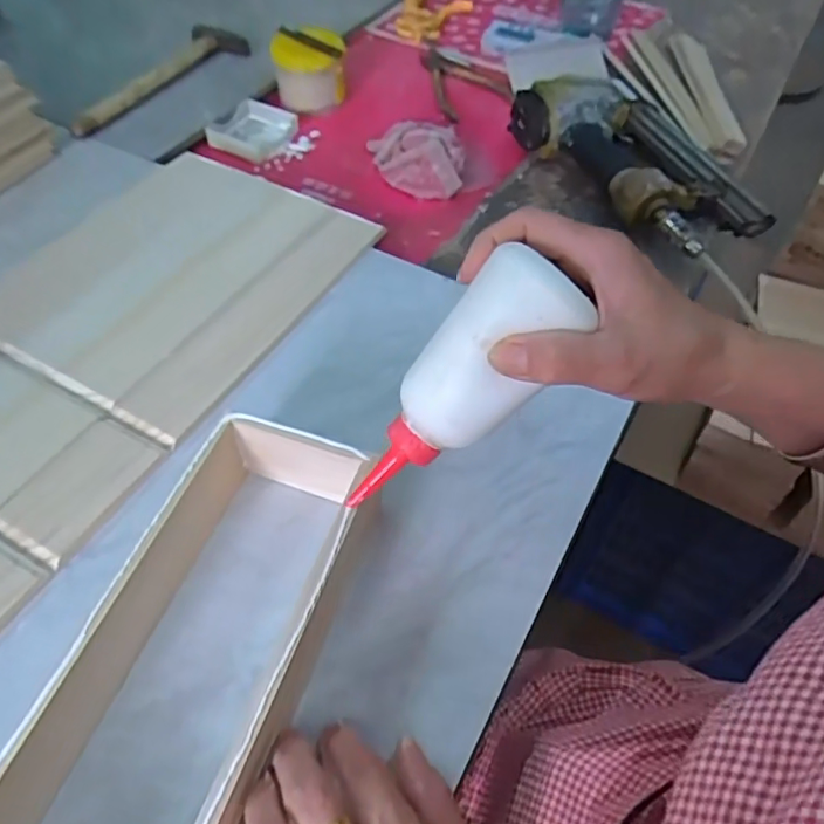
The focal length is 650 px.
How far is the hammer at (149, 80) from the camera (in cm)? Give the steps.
Edge pixels: (70, 127), (247, 39)
Real span parallel to the image plane ≈ 21.8 cm
Apparent span = √((247 - 70)² + (127 - 39)²) = 198 px
Distance from the camera = focal length × real span / apparent span = 650 × 21.8 / 198 = 71.6 cm
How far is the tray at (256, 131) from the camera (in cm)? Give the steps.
Edge pixels: (210, 123), (284, 149)
Real span parallel to the image plane ≈ 8.5 cm
Apparent span = √((284 - 210)² + (149 - 123)²) = 78 px
Distance from the camera = focal length × real span / apparent span = 650 × 8.5 / 78 = 70.8 cm
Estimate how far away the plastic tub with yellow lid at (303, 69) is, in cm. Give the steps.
Edge pixels: (307, 25), (307, 114)
Real span parallel to the image plane ≈ 9.9 cm
Apparent span = 114 - 25 = 89 px
Distance from the camera = focal length × real span / apparent span = 650 × 9.9 / 89 = 72.3 cm
